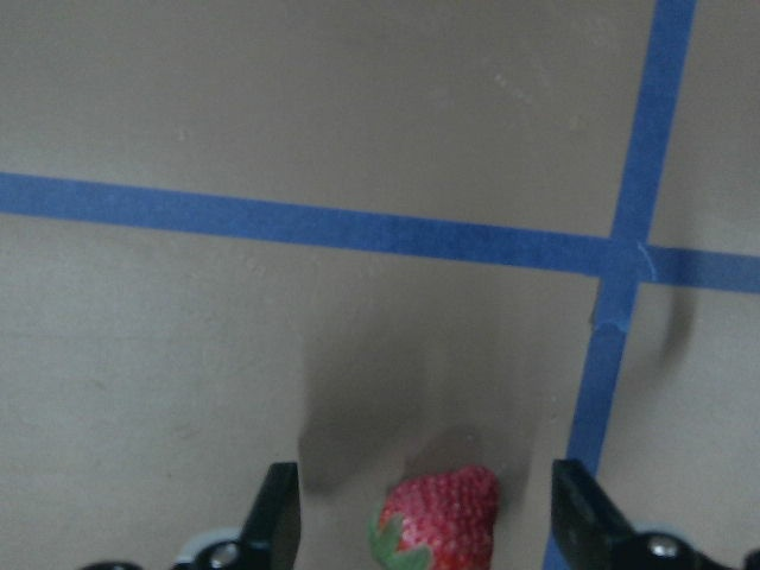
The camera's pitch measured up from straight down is 13 degrees.
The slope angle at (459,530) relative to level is 48 degrees.
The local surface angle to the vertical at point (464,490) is 16 degrees.
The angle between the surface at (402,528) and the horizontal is 48 degrees.
